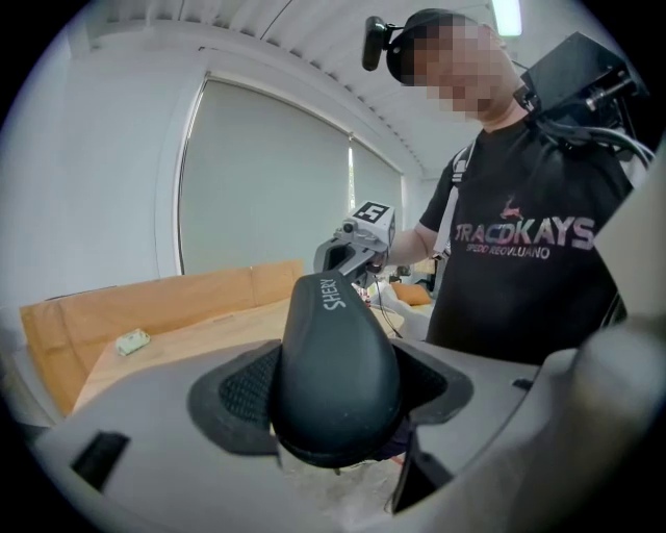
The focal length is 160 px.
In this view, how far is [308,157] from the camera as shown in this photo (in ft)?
4.585

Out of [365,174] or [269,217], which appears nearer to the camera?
[269,217]

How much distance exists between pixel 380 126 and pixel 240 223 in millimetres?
2384

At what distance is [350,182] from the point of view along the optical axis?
1860mm

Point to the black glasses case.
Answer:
(331,343)

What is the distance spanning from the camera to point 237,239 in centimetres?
104.9

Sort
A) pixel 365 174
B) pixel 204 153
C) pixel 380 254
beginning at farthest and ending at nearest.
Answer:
pixel 365 174 → pixel 204 153 → pixel 380 254

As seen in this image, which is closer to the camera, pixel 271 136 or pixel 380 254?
pixel 380 254

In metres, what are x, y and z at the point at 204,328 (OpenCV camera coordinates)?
(-0.667, 0.331, 0.638)

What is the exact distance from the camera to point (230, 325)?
0.699 meters

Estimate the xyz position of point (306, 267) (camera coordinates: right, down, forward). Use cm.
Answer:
(-27.6, 2.9, 152.2)

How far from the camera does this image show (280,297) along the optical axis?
109.0 centimetres

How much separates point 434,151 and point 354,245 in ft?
11.765

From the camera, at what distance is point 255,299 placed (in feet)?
3.140

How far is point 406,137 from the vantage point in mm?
2167

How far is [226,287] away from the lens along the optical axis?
82.3 centimetres

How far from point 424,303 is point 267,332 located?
5.880 feet

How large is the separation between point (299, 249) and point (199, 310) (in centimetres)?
94.7
